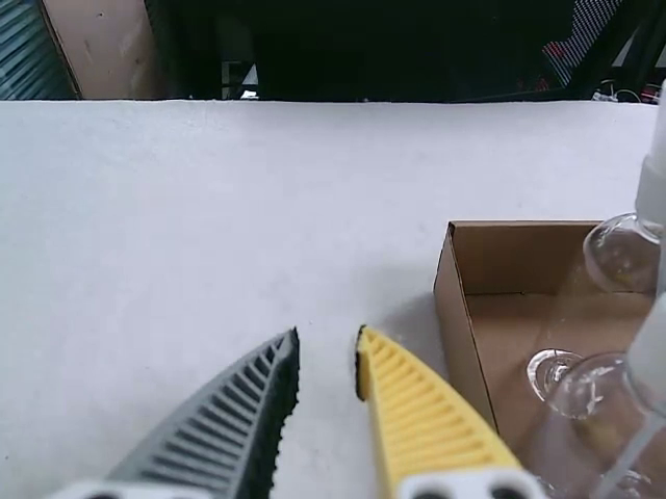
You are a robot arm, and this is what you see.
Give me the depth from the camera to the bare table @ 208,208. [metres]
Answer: Roughly 0.328 m.
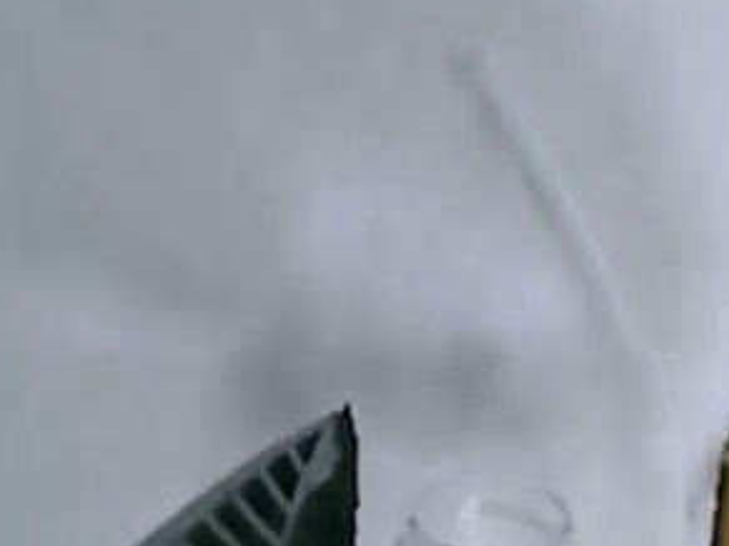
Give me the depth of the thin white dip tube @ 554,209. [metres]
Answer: Roughly 0.120 m.
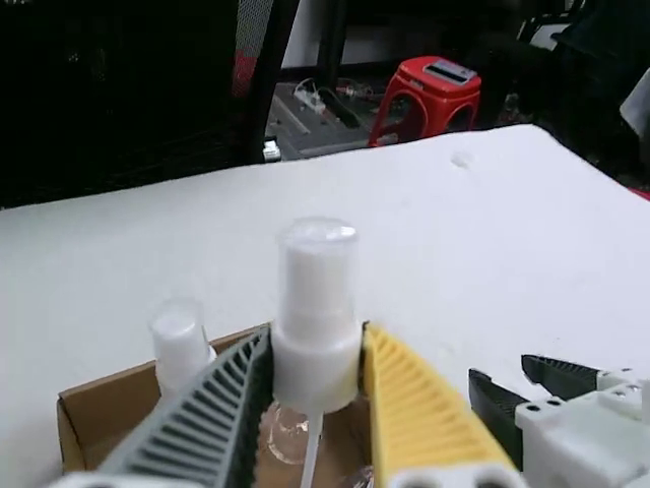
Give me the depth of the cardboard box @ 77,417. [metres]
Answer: Roughly 0.251 m.
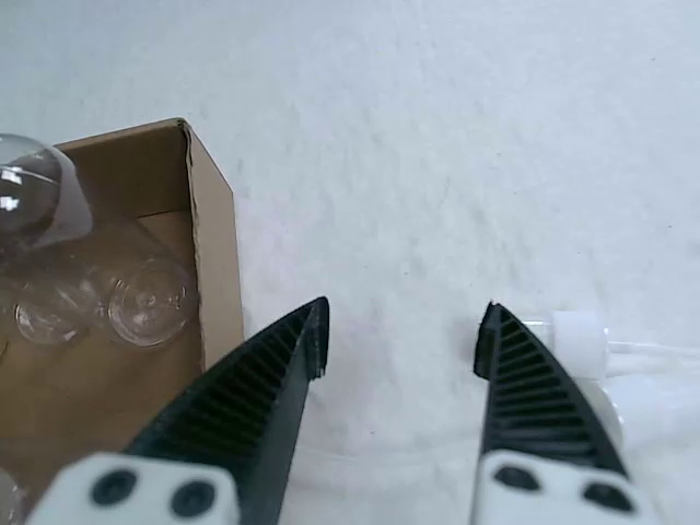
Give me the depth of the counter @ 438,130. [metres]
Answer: Roughly 0.234 m.
